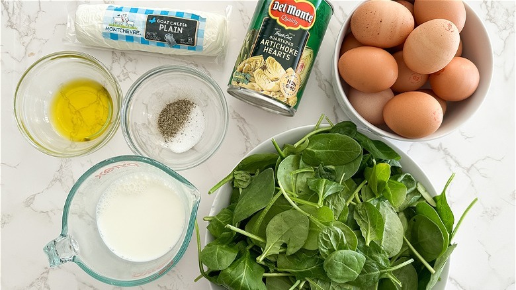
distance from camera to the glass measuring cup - 66.0 cm.
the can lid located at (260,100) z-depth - 67.4 cm.
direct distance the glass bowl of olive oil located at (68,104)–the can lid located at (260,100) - 20.6 cm.
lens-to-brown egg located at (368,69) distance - 62.7 cm.
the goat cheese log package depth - 68.6 cm.
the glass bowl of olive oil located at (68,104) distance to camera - 70.8 cm.
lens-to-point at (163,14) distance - 69.0 cm.
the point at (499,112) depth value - 72.9 cm.
